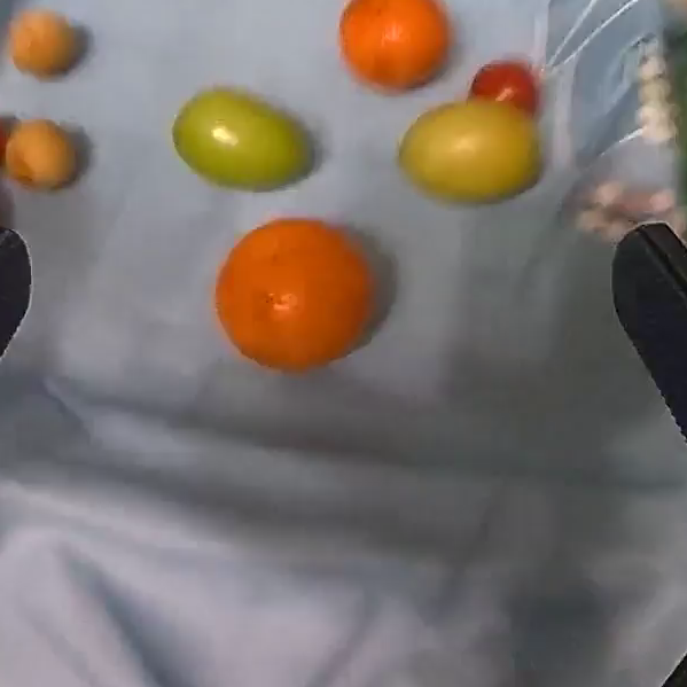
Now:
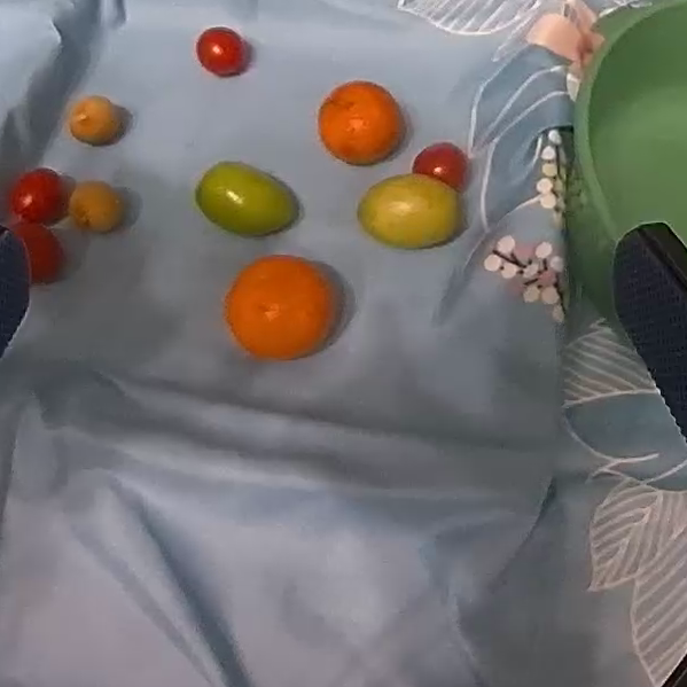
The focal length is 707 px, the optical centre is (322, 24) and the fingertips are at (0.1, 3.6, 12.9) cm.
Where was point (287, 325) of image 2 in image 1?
[306, 320]
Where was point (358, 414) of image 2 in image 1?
[413, 446]
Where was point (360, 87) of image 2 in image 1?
out of view
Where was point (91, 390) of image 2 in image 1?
[30, 415]
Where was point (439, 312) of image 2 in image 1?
[521, 292]
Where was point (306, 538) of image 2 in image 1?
[340, 621]
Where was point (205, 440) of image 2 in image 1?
[191, 490]
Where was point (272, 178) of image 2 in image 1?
[278, 109]
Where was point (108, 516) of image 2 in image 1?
[57, 594]
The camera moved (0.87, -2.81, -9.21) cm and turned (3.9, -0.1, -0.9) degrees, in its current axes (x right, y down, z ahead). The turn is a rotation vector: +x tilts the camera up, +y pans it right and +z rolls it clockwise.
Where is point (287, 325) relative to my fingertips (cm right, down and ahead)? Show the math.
Same point in image 1: (306, 320)
Lens distortion: too large to triangulate
Depth ≈ 26.6 cm
Right of the camera ≈ -1.4 cm
Down from the camera ≈ 12.1 cm
From the fingertips = (right, down, depth) − fingertips = (-1.4, 12.1, 26.6) − (0.1, 3.6, 12.9) = (-1.5, 8.5, 13.7) cm
Between the fingers? no
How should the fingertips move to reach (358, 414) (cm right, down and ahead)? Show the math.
Same point in image 1: (413, 446)
Lens distortion: significant, but it mostly cancels in the depth
Without the rotation = (413, 446) rotated by (-3.9, 0.1, 0.9) degrees = (411, 516)
Shift in y = 516 − 414 = 102 px
Pixels from centre = 516 − 24 = 492 px
Depth = (focal length × move down − pixels from centre × move ahead) / shift = (707 × (-2.81) − 492 × (-9.21)) / 102 = (-1986.67 − (-4531.32)) / 102 = 2544.65 / 102 = 24.9 cm
Right of the camera ≈ 1.4 cm
Down from the camera ≈ 15.4 cm
From the fingertips = (right, down, depth) − fingertips = (1.4, 15.4, 24.9) − (0.1, 3.6, 12.9) = (1.3, 11.8, 12.0) cm
Between the fingers? no
